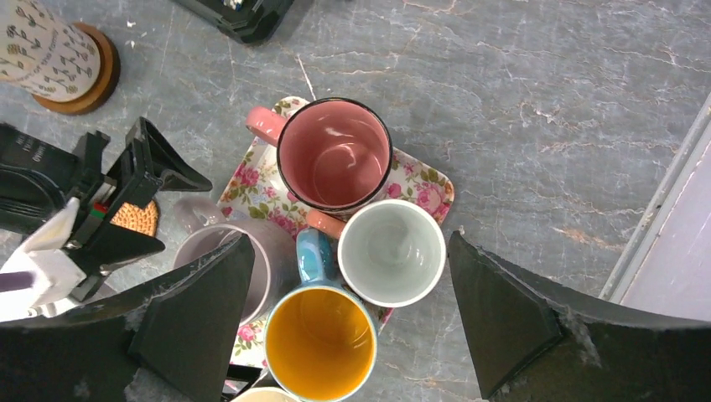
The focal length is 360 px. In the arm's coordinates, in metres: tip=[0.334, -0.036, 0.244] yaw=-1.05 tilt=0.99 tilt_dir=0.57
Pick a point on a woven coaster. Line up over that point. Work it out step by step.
Woven coaster: at (134, 218)
Going straight down, the gripper lands at: (366, 241)
Error right in the image: about -0.261 m
Error up in the image: about 0.025 m
Image right, in the arm's axes = (cos(yaw), sin(yaw)) = (cos(-1.05), sin(-1.05)) = (0.498, -0.867)
Image up, in the arm's axes = (-sin(yaw), cos(yaw)) = (0.867, 0.498)
Move = error right * image right + error up * image up = -0.261 * (0.498, -0.867) + 0.025 * (0.867, 0.498) = (-0.108, 0.239) m
Goal = tip + move = (0.334, -0.036) + (-0.108, 0.239) = (0.226, 0.203) m
Distance to move = sqrt((-0.108)^2 + 0.239^2) = 0.262 m
Lined up before moving (within 0.02 m)? 0.262 >= 0.02, so no
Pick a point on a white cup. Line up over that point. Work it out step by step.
White cup: at (391, 238)
Going straight down, the gripper lands at: (366, 241)
Error right in the image: about 0.024 m
Error up in the image: about 0.004 m
Image right, in the arm's axes = (cos(yaw), sin(yaw)) = (cos(-1.05), sin(-1.05)) = (0.498, -0.867)
Image up, in the arm's axes = (-sin(yaw), cos(yaw)) = (0.867, 0.498)
Move = error right * image right + error up * image up = 0.024 * (0.498, -0.867) + 0.004 * (0.867, 0.498) = (0.015, -0.019) m
Goal = tip + move = (0.334, -0.036) + (0.015, -0.019) = (0.349, -0.055) m
Distance to move = sqrt(0.015^2 + (-0.019)^2) = 0.024 m
Lined up before moving (within 0.02 m)? 0.024 >= 0.02, so no
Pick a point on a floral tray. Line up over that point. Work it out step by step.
Floral tray: at (255, 197)
Going straight down, the gripper lands at: (366, 241)
Error right in the image: about -0.123 m
Error up in the image: about 0.047 m
Image right, in the arm's axes = (cos(yaw), sin(yaw)) = (cos(-1.05), sin(-1.05)) = (0.498, -0.867)
Image up, in the arm's axes = (-sin(yaw), cos(yaw)) = (0.867, 0.498)
Move = error right * image right + error up * image up = -0.123 * (0.498, -0.867) + 0.047 * (0.867, 0.498) = (-0.021, 0.130) m
Goal = tip + move = (0.334, -0.036) + (-0.021, 0.130) = (0.313, 0.094) m
Distance to move = sqrt((-0.021)^2 + 0.130^2) = 0.132 m
Lined up before moving (within 0.02 m)? 0.132 >= 0.02, so no
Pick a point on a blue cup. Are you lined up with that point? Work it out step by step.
Blue cup: at (319, 331)
Going straight down, the gripper lands at: (366, 241)
Error right in the image: about -0.044 m
Error up in the image: about -0.084 m
Image right, in the arm's axes = (cos(yaw), sin(yaw)) = (cos(-1.05), sin(-1.05)) = (0.498, -0.867)
Image up, in the arm's axes = (-sin(yaw), cos(yaw)) = (0.867, 0.498)
Move = error right * image right + error up * image up = -0.044 * (0.498, -0.867) + (-0.084) * (0.867, 0.498) = (-0.095, -0.004) m
Goal = tip + move = (0.334, -0.036) + (-0.095, -0.004) = (0.239, -0.040) m
Distance to move = sqrt((-0.095)^2 + (-0.004)^2) = 0.095 m
Lined up (within 0.02 m)? 0.095 >= 0.02, so no
